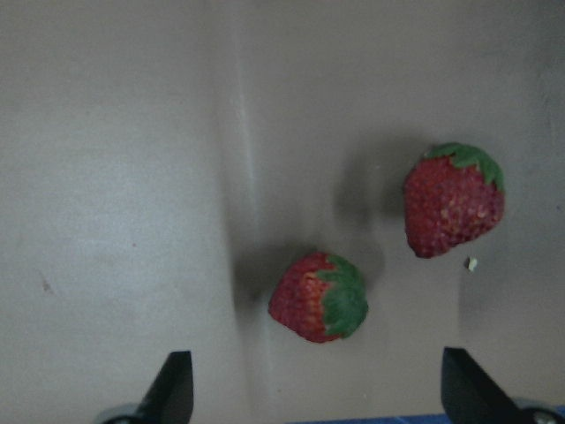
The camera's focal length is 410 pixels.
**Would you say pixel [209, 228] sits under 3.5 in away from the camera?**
no

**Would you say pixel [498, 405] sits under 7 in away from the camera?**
yes

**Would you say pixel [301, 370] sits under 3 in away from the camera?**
no

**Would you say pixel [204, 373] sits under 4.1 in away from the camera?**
no

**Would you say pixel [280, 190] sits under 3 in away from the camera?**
no

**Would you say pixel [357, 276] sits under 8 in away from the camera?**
yes

